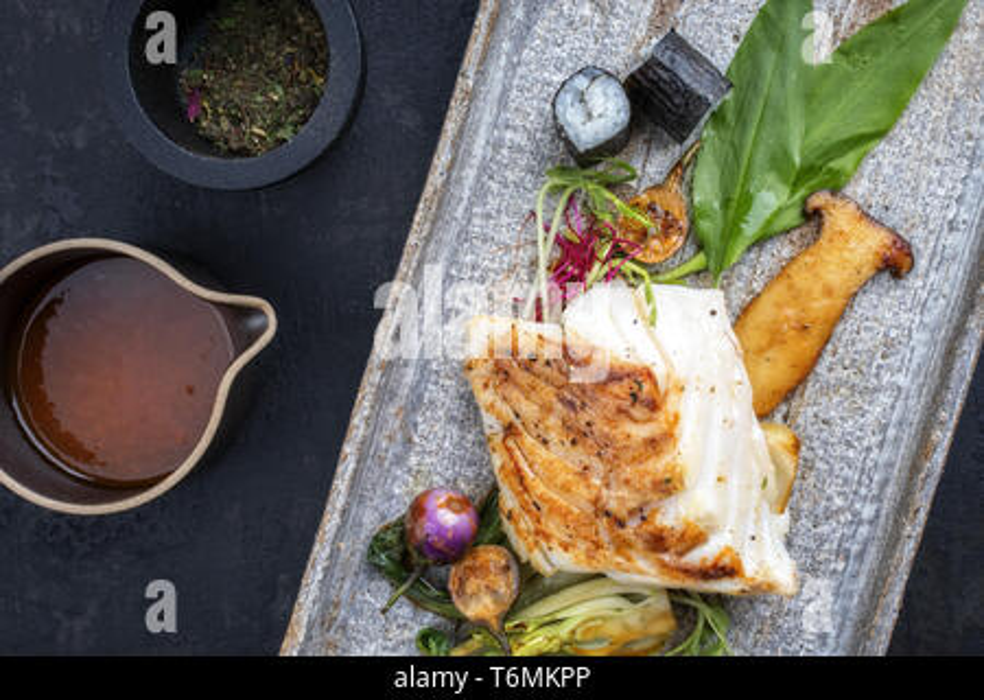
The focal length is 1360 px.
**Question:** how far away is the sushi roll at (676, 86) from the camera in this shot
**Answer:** 0.443 metres

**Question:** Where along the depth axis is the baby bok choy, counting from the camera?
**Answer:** 0.450 metres

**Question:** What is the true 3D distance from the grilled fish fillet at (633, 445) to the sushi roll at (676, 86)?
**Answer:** 0.117 metres

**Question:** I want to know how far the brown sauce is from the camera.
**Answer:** 0.489 metres

